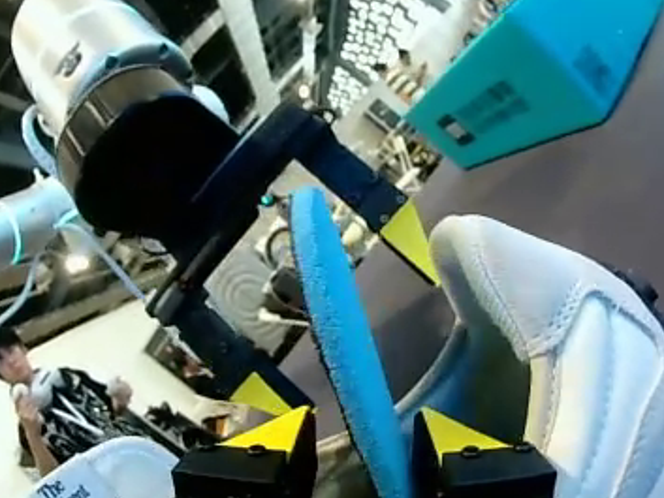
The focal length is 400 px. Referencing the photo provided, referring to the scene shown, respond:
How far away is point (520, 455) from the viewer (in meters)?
0.072

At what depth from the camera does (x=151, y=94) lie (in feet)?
0.416

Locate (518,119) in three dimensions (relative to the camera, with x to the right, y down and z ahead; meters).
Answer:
(0.215, -0.155, 0.411)

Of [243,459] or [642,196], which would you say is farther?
[642,196]

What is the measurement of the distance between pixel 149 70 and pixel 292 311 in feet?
8.757

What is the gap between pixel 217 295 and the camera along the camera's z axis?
313.3 centimetres

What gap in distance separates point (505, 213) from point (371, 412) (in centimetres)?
35.5

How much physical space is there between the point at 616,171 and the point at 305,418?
283 millimetres

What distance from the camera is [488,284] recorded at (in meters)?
0.088

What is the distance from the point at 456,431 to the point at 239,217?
140 mm

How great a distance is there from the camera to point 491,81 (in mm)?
388

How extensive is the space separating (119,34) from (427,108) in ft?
1.518

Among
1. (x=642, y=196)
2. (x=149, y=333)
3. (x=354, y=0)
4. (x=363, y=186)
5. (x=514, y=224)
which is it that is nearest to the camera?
(x=363, y=186)

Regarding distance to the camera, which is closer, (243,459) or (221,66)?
(243,459)

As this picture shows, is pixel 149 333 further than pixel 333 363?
Yes

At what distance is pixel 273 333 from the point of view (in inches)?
120.06

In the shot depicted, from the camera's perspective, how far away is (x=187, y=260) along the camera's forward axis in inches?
7.48

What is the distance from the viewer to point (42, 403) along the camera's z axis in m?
1.135

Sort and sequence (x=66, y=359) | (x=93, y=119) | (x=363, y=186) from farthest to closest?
1. (x=66, y=359)
2. (x=363, y=186)
3. (x=93, y=119)

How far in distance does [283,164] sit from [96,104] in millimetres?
90

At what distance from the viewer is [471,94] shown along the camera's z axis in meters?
0.443

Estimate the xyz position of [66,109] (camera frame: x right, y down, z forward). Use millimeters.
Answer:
(-152, -79, 178)

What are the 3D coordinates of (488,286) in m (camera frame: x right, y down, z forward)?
(0.037, 0.009, 0.088)
